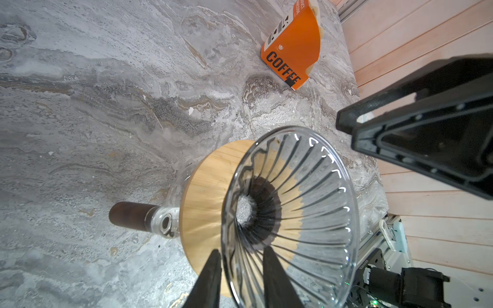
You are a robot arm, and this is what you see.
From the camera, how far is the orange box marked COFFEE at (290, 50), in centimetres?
33.4 cm
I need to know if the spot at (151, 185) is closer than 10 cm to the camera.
no
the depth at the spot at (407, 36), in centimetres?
54.1 cm
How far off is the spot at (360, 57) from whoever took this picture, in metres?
0.644 m
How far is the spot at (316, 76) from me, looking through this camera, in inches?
18.8 in
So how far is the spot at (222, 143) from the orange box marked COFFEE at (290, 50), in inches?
8.6 in
